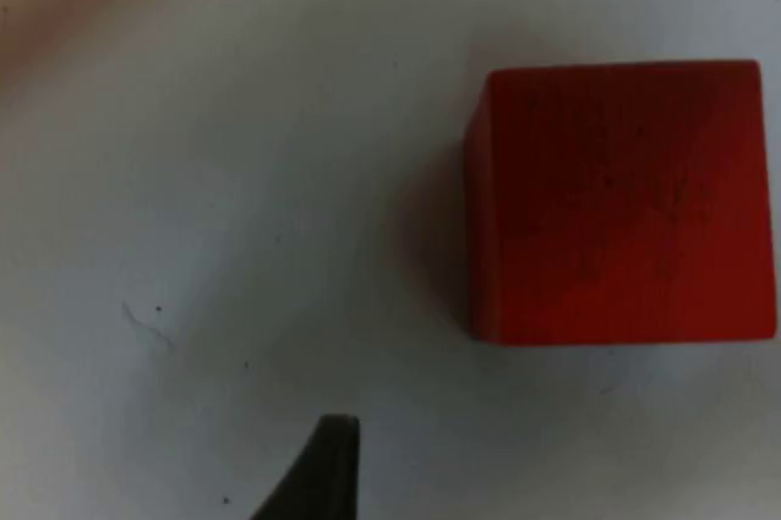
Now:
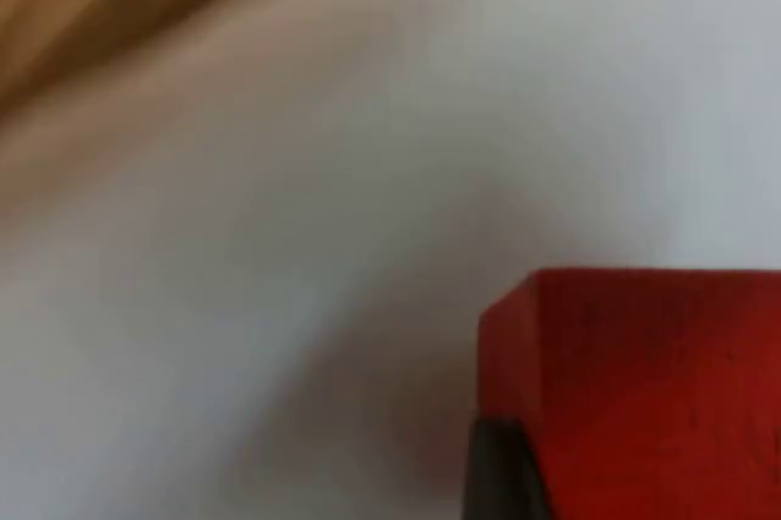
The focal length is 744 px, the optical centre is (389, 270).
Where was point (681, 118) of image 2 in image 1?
out of view
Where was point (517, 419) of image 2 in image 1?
on the gripper
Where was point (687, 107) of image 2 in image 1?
out of view
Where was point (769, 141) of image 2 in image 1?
out of view
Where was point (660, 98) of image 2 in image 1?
out of view
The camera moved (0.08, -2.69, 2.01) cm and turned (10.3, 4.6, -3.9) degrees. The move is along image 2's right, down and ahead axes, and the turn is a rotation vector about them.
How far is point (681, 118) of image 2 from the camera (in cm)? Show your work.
In image 1: out of view, so can't triangulate
Depth ≈ 19.0 cm
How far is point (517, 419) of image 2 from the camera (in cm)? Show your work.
In image 1: it moves with the camera, so can't triangulate
Depth ≈ 11.6 cm
